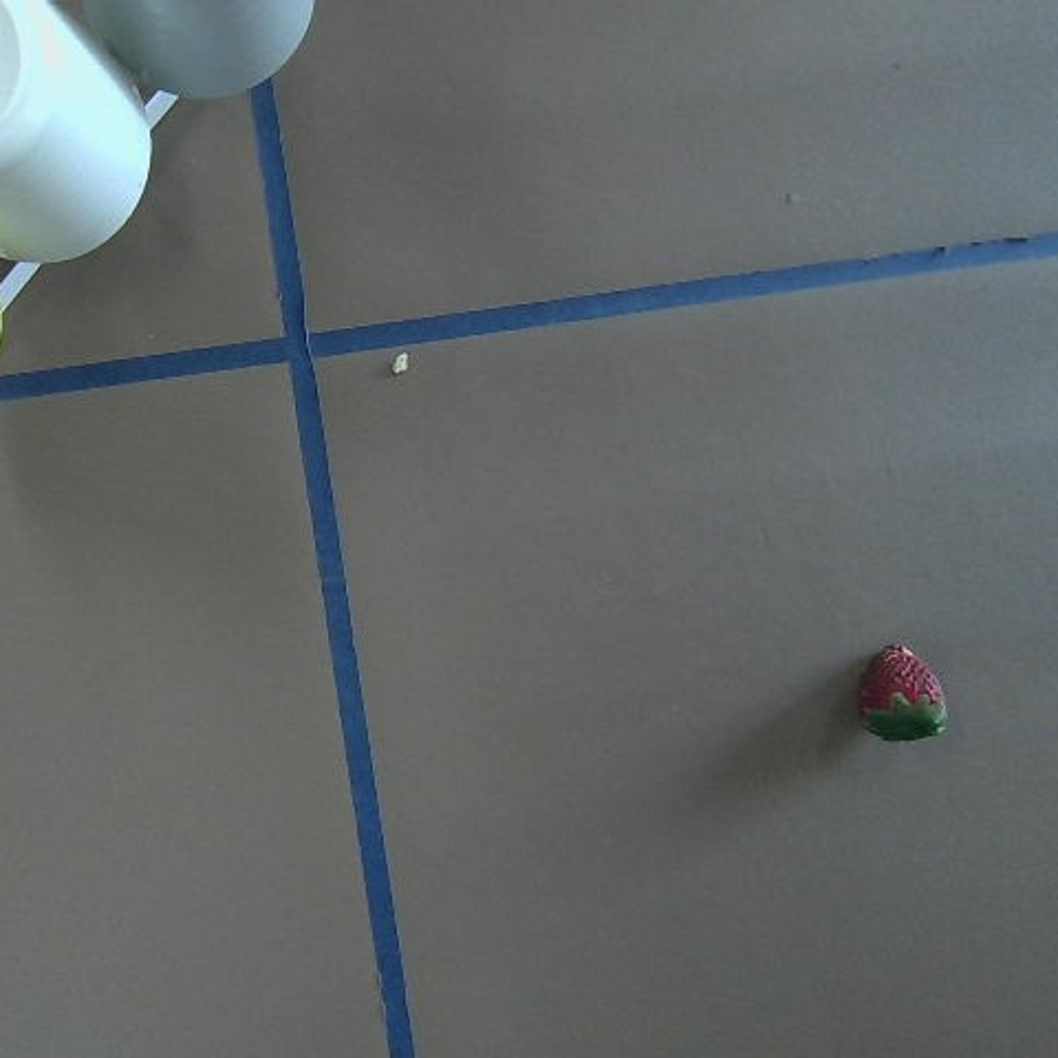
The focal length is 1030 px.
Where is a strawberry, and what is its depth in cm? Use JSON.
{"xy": [900, 693], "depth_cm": 38.5}
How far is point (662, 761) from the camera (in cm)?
40.7
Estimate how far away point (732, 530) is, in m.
0.410
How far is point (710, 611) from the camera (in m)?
0.409
